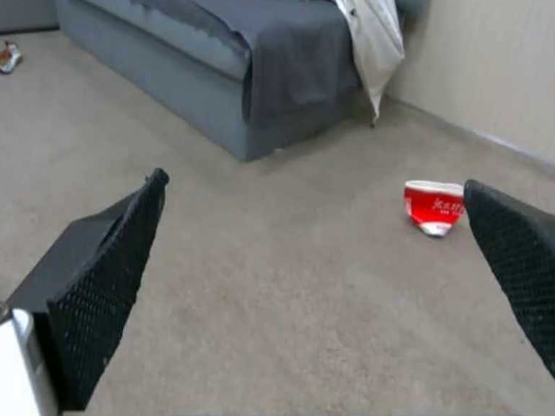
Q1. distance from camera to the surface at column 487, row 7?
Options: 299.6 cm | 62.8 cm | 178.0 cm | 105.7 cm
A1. 105.7 cm

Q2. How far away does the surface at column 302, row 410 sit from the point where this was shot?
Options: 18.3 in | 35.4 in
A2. 18.3 in

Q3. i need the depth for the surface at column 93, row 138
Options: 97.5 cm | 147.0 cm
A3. 97.5 cm

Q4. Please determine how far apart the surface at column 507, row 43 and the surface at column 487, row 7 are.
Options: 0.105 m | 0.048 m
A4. 0.105 m

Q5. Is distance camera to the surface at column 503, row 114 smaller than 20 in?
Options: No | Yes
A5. No

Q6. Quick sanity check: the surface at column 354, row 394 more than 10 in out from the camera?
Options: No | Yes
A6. Yes

